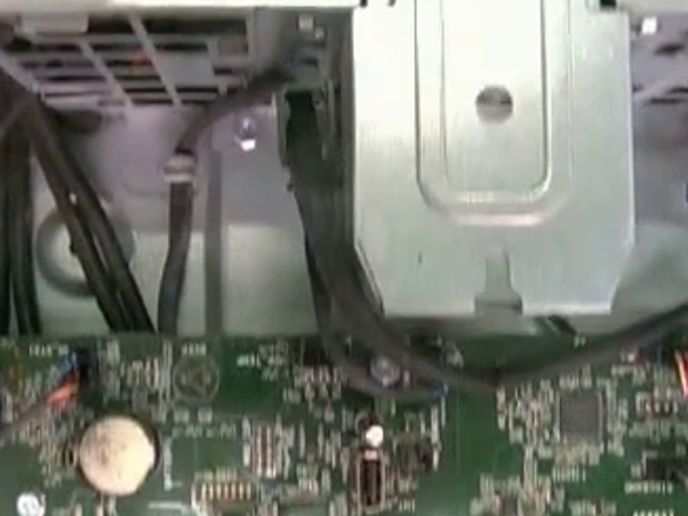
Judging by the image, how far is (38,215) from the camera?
0.763ft

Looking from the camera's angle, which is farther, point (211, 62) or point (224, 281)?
point (224, 281)

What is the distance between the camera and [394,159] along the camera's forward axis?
143 mm

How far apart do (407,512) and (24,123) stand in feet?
0.48

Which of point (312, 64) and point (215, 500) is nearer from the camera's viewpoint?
point (312, 64)

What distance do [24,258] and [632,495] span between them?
179mm

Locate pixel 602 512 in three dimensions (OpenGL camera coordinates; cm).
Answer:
(6.9, -6.8, -22.9)

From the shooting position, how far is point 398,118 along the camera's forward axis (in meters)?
0.14

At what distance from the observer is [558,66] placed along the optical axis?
14.6 centimetres

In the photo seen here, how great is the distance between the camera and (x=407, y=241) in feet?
0.47

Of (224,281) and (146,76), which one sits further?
(224,281)

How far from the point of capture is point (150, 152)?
23.7cm

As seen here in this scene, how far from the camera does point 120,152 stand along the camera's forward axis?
23.7 cm

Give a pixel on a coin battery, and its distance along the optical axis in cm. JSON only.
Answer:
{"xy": [114, 455], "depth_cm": 21.2}

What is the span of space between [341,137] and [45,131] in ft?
0.35

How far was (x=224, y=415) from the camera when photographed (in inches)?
8.69

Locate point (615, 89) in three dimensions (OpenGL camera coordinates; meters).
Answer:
(0.046, 0.029, -0.147)

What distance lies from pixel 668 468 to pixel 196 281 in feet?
0.45
